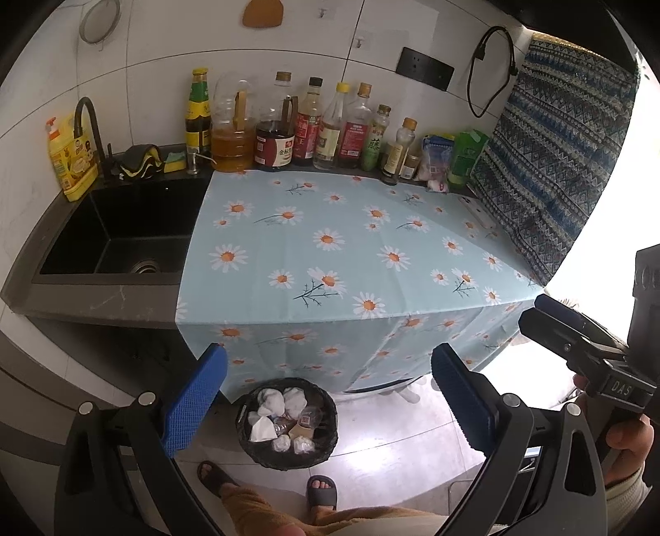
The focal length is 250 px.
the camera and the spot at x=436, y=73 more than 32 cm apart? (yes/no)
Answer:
yes
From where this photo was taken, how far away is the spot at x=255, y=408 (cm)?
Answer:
approx. 58.2 cm
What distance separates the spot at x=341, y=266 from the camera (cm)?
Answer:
approx. 44.2 cm
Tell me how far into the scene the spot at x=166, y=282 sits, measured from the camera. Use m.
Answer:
approx. 0.347 m
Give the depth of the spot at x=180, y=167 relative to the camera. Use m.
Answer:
approx. 0.536 m
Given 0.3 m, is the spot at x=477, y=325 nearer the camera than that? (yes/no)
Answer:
no
